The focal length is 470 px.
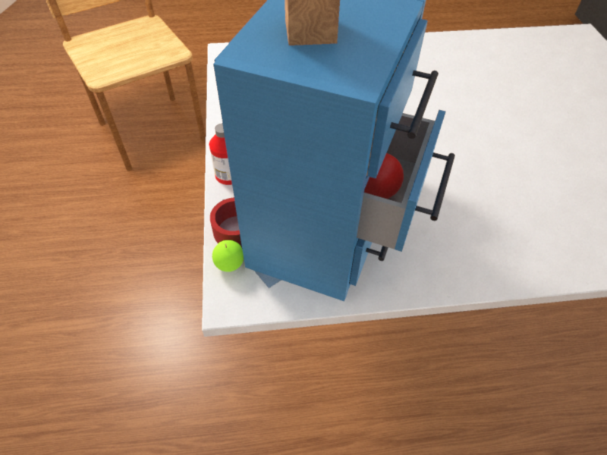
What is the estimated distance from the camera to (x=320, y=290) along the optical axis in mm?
864

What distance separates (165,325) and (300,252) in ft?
3.578

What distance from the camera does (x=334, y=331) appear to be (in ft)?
5.599

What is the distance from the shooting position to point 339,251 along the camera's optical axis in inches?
29.54

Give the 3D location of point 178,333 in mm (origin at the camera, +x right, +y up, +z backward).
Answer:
(-448, -380, -1695)

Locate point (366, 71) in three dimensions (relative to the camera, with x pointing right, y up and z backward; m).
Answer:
(0.074, 0.183, -0.554)

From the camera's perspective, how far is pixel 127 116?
2437mm

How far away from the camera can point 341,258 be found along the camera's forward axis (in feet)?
2.508

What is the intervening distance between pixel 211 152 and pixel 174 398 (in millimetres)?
948

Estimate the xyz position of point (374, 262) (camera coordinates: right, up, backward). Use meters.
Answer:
(0.138, -0.067, -0.918)

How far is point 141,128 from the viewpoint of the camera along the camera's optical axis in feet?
7.808

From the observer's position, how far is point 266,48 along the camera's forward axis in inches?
22.92

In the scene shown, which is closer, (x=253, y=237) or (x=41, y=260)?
(x=253, y=237)

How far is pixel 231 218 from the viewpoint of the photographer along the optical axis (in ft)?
3.216

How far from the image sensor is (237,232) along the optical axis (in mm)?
898

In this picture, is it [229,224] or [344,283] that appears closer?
[344,283]

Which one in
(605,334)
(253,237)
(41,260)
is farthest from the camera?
(41,260)

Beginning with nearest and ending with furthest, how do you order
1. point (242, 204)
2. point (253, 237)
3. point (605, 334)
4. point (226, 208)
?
point (242, 204)
point (253, 237)
point (226, 208)
point (605, 334)

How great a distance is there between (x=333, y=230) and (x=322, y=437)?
1.007 meters

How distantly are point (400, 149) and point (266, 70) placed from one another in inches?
14.40

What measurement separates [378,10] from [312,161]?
22.9 cm

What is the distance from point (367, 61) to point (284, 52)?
0.102 metres

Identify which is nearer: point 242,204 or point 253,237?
point 242,204
